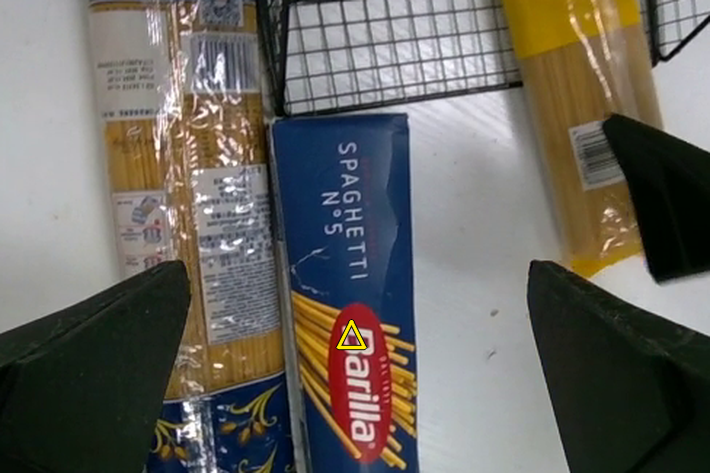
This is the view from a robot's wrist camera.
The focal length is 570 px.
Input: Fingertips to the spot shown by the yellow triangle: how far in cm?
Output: 14.4
